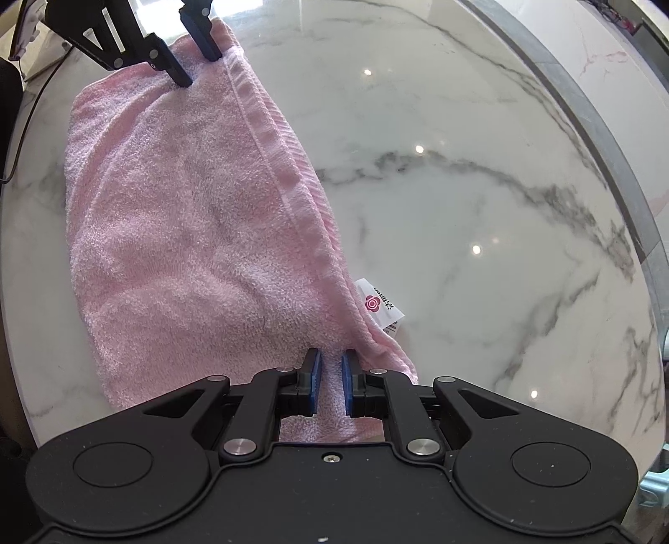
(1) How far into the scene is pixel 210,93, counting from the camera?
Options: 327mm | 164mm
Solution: 164mm
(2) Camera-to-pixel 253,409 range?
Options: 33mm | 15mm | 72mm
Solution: 72mm
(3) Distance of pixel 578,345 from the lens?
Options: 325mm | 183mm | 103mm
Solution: 183mm
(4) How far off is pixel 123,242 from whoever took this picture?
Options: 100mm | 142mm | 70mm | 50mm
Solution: 142mm
